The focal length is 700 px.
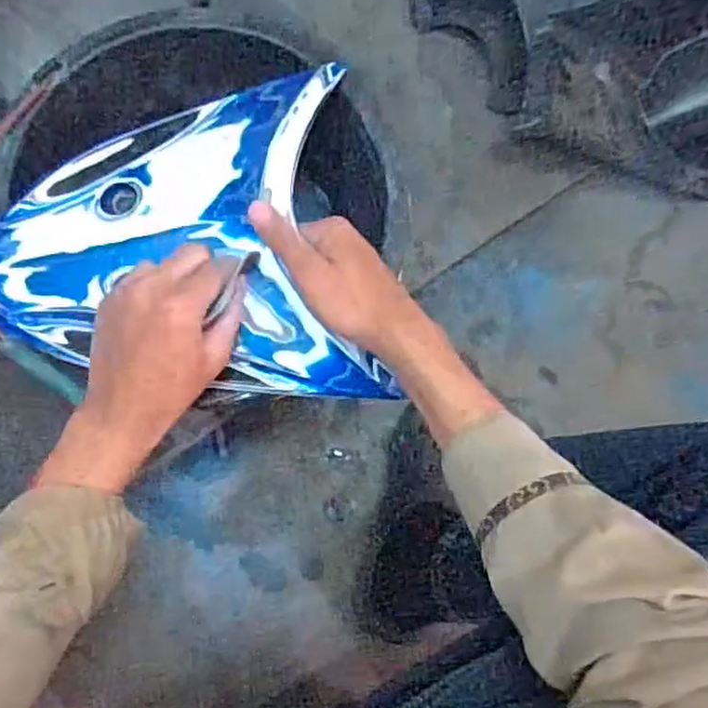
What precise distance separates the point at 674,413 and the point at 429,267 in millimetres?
350

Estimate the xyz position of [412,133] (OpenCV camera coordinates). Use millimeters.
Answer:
(67, -266, 907)

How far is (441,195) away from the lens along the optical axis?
857 millimetres

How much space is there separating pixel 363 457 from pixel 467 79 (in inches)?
18.61

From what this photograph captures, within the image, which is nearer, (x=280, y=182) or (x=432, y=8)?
(x=280, y=182)

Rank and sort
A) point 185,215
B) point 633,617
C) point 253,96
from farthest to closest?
point 253,96 > point 185,215 > point 633,617

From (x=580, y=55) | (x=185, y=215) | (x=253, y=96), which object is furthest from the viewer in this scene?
(x=580, y=55)

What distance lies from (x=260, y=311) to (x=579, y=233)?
52.0 cm

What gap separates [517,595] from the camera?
0.39 metres

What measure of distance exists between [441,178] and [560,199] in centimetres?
14.5

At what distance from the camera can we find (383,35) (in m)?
0.92

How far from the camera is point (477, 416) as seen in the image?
0.42m

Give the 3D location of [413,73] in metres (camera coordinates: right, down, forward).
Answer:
(0.068, -0.341, 0.918)

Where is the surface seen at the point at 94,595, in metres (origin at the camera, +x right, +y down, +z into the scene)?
(-0.149, 0.139, 0.379)

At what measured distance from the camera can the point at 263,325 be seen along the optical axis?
1.672 feet

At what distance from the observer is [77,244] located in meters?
0.51

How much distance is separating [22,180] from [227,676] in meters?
0.54

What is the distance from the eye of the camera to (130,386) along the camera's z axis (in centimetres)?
43.0

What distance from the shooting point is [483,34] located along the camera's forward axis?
2.947 ft

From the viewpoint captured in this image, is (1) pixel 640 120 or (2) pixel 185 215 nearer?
(2) pixel 185 215

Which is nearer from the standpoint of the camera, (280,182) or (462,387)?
(462,387)

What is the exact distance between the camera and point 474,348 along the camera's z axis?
850 mm

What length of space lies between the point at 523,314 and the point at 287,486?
345 mm
